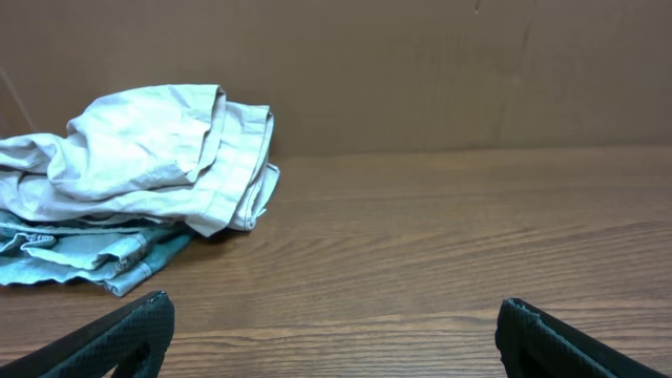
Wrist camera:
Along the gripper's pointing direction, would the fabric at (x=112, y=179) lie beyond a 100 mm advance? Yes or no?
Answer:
Yes
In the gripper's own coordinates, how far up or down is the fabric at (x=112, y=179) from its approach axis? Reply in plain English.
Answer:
The gripper's vertical error to the fabric at (x=112, y=179), expressed in its own frame, is 64 mm down.
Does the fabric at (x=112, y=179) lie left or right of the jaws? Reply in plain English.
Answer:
From the hand's current position, the fabric at (x=112, y=179) is to the left.
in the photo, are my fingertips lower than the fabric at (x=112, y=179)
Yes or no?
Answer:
Yes.
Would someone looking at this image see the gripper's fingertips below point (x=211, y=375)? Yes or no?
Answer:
No.
